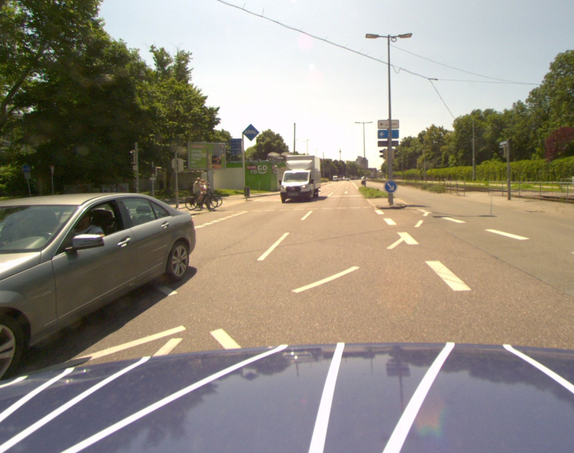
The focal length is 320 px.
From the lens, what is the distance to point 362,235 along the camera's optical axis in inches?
351

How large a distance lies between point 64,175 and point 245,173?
54.7 ft

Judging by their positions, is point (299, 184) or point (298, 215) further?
point (299, 184)

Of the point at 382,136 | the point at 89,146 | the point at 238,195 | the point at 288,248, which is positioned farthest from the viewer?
the point at 238,195

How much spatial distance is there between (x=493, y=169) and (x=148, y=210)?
4924 centimetres

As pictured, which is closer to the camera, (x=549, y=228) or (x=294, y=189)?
(x=549, y=228)

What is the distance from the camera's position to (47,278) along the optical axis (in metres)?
3.44

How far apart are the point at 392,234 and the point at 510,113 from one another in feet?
193

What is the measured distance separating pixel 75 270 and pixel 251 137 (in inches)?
1428

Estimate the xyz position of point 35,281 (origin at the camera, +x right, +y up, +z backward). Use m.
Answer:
(-2.16, -0.44, -3.38)

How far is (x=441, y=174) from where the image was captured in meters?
67.2

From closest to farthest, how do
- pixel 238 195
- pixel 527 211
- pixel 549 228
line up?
pixel 549 228 < pixel 527 211 < pixel 238 195

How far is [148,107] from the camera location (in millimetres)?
27826

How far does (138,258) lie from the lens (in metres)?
4.57

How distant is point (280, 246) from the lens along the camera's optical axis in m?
8.24

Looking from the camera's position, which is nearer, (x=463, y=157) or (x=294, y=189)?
(x=294, y=189)

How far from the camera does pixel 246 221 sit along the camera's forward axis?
13.6 meters

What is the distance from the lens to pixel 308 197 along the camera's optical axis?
69.7 feet

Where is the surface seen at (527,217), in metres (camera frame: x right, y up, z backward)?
(8.82, 0.24, -10.63)

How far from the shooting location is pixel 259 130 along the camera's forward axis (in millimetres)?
38072

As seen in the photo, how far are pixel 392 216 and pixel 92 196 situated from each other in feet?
90.5

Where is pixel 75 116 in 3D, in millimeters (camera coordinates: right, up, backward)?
(-15996, 8726, -27384)

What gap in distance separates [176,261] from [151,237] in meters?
0.70
